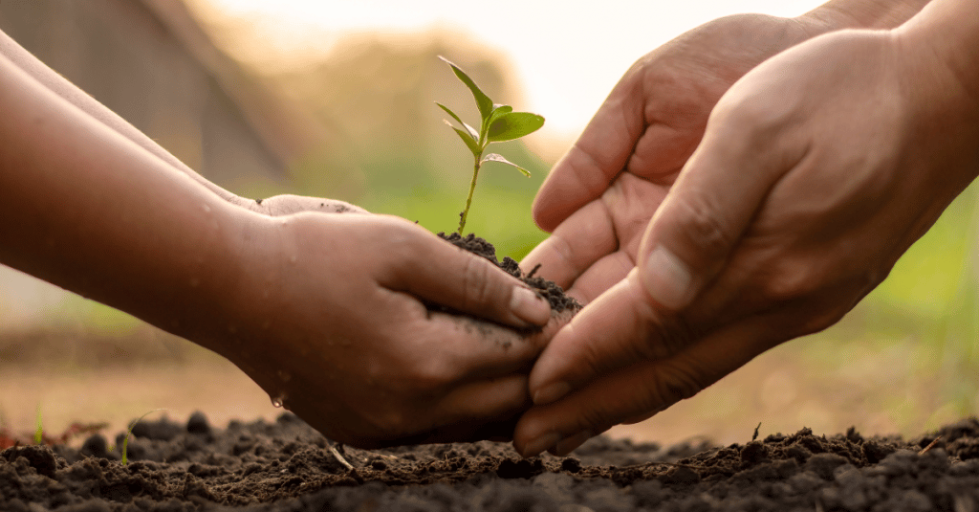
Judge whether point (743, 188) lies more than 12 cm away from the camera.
yep
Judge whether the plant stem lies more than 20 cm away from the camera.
yep
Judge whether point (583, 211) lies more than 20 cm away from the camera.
yep
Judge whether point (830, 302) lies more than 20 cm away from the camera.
yep
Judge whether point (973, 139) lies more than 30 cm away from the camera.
nope
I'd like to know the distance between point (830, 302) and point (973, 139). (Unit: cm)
7 cm
